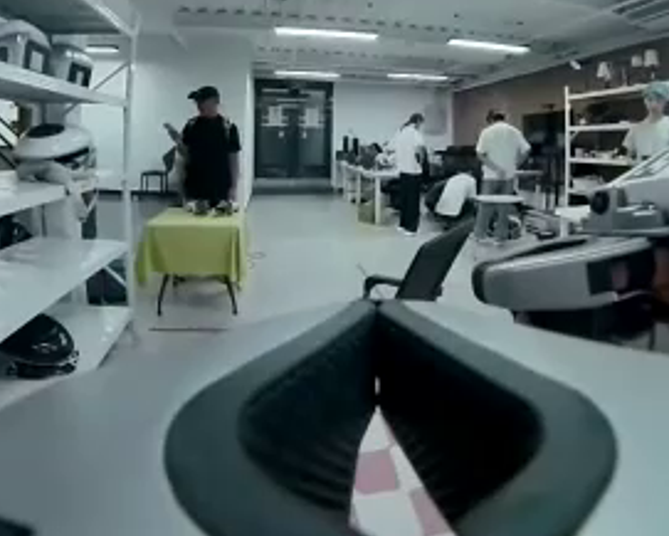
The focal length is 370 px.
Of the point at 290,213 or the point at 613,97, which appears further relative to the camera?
the point at 290,213

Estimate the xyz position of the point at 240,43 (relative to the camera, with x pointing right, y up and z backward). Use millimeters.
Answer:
(-1388, 3010, -4456)

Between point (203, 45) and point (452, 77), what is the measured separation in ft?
12.048

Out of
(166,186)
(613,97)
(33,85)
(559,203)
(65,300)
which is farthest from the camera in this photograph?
(166,186)

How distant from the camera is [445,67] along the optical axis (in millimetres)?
4404

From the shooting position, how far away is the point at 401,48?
425.4 cm

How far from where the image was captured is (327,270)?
3705 mm

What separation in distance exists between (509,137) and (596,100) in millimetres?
1532

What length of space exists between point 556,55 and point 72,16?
5302 millimetres

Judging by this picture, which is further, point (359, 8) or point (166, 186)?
point (166, 186)

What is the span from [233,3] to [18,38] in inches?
134.48

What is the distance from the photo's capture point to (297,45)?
425.0cm

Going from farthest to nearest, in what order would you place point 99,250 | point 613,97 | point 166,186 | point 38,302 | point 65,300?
point 166,186 > point 613,97 > point 65,300 > point 99,250 > point 38,302

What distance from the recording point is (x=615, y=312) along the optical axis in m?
0.221

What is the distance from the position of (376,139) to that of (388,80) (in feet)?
2.960

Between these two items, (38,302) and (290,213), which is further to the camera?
(290,213)

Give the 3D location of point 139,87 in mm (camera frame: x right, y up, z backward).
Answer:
(-2909, 2392, -4661)

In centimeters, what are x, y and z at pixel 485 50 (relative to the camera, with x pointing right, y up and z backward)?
(209.9, 285.5, -423.3)

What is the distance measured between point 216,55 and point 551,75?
4.818 metres

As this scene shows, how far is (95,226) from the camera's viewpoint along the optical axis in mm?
2725

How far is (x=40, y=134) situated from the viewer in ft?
4.552

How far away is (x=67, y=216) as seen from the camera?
2.173m

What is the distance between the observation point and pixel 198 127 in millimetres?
2852
